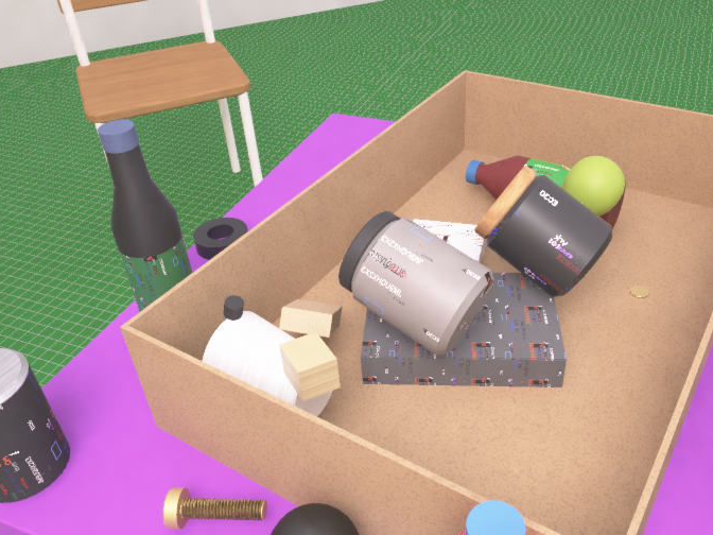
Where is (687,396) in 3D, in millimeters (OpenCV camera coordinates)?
(222, 87, 457)

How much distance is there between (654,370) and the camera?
63.3cm

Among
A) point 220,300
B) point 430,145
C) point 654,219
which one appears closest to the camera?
point 220,300

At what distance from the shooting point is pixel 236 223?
858mm

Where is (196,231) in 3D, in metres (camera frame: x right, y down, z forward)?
(-0.194, -0.043, 0.849)

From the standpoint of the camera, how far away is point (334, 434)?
1.504 feet

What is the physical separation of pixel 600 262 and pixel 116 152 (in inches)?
20.34

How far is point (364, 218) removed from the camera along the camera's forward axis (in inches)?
32.37

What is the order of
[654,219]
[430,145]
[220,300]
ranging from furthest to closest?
[430,145], [654,219], [220,300]

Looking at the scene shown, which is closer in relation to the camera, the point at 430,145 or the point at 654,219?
the point at 654,219

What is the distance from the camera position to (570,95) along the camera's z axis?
868 millimetres

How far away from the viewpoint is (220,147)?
263.5 cm

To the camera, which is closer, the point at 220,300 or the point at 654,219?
the point at 220,300

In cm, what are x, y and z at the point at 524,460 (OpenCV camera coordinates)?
(13.9, 15.9, 56.6)

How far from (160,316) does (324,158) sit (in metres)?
0.491

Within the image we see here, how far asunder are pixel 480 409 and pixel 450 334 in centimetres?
9.0

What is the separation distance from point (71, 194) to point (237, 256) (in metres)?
1.985

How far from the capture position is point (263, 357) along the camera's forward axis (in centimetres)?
58.3

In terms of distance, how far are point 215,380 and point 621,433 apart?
340 mm

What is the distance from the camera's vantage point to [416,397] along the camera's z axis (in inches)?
24.80

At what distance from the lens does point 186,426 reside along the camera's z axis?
0.592 metres

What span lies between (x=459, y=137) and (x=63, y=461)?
0.654 meters
